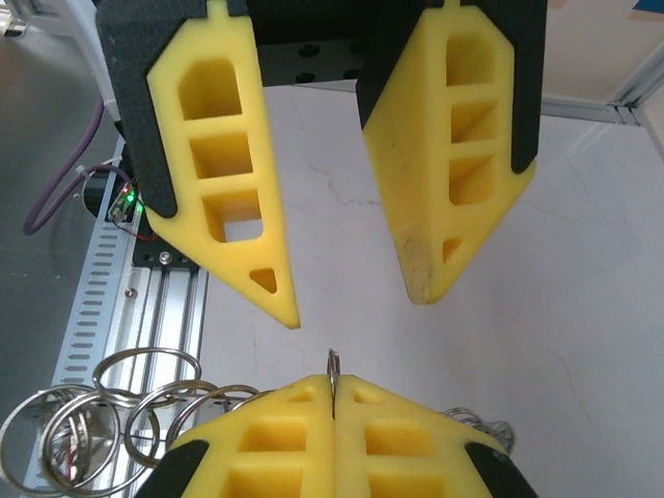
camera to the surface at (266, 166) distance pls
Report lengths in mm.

The range from the camera to the surface at (266, 166) is 79 millimetres.

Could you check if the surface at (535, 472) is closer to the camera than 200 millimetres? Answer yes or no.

No

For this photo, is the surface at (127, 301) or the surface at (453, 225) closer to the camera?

In this photo, of the surface at (127, 301) and the surface at (453, 225), the one closer to the camera is the surface at (453, 225).

